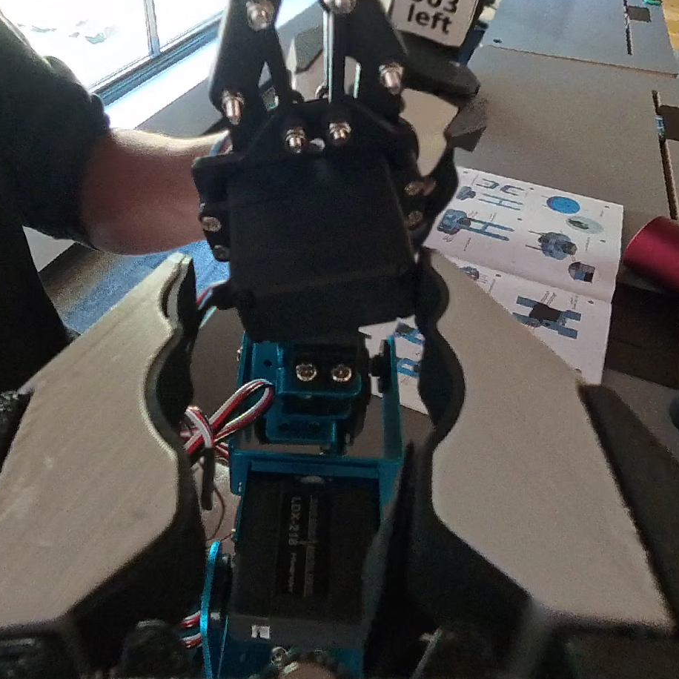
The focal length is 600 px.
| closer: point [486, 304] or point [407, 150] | point [486, 304] |
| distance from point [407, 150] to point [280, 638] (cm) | 12.7 |
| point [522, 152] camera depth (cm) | 153.6 |
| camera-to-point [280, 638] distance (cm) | 15.9 |
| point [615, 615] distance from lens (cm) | 6.4 |
